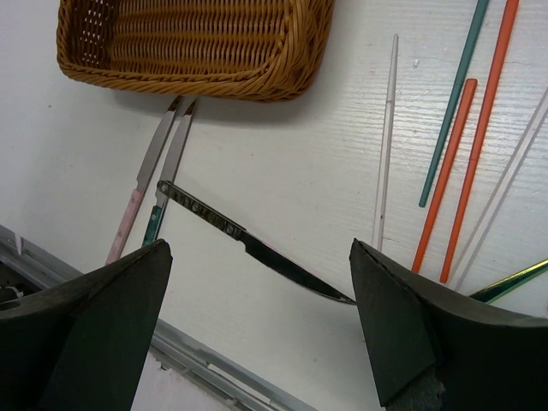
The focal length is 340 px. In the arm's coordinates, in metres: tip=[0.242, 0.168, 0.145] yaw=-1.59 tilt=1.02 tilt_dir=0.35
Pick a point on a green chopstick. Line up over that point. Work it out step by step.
Green chopstick: at (480, 12)
Where the gripper would land: (350, 237)
Error right in the image ≈ 0.090 m
Error up in the image ≈ 0.152 m
Image right, in the arm's axes = (cos(yaw), sin(yaw)) = (cos(-1.59), sin(-1.59)) = (-0.019, -1.000)
Image up, in the arm's axes = (-sin(yaw), cos(yaw)) = (1.000, -0.019)
Move = error right × image right + error up × image up = 0.090 × (-0.019, -1.000) + 0.152 × (1.000, -0.019) = (0.150, -0.093) m
Goal = tip + move = (0.242, 0.168) + (0.150, -0.093) = (0.392, 0.075) m
Length of the move = √(0.150² + (-0.093)²) = 0.176 m
Already lined up (within 0.02 m)? 0.176 ≥ 0.02, so no
